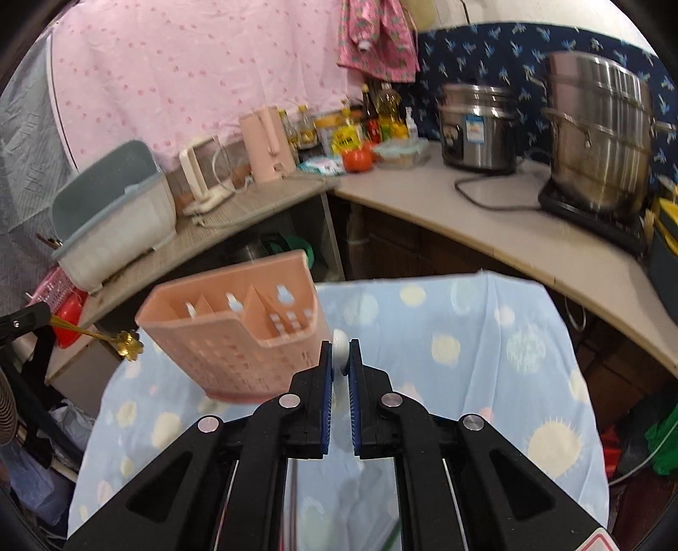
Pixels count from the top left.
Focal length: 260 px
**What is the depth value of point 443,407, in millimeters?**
231 millimeters

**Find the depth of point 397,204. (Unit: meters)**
0.549 meters

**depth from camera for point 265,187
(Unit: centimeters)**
75.6 centimeters

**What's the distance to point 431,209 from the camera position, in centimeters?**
51.0 centimeters

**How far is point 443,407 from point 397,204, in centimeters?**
43.8 centimeters

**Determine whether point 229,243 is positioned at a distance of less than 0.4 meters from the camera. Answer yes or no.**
no

